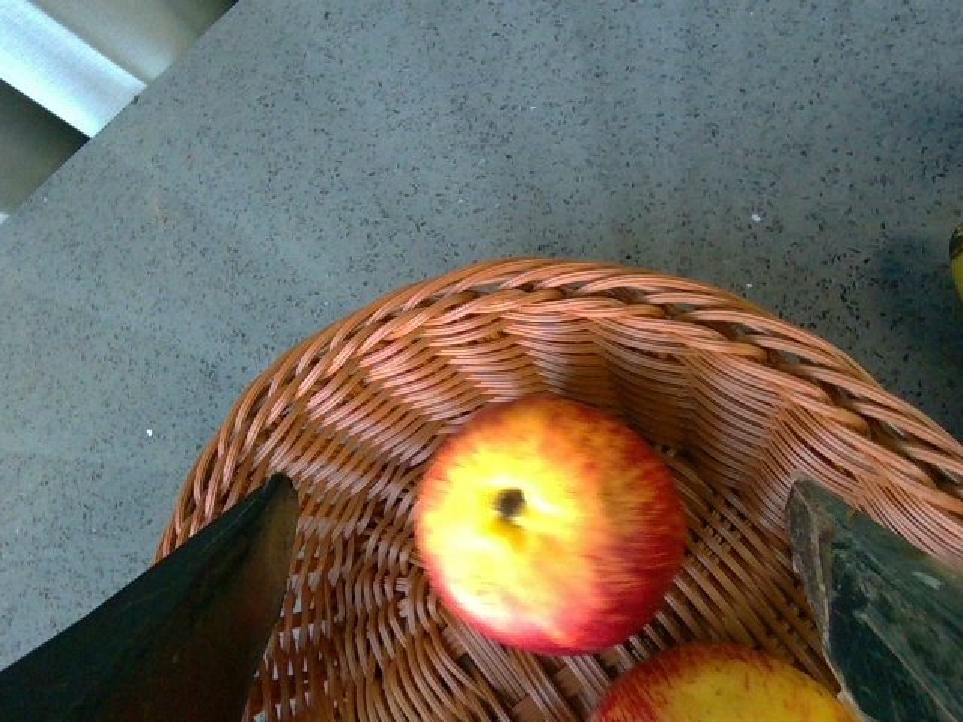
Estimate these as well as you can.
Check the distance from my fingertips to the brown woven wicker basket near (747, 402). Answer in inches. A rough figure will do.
About 3 inches
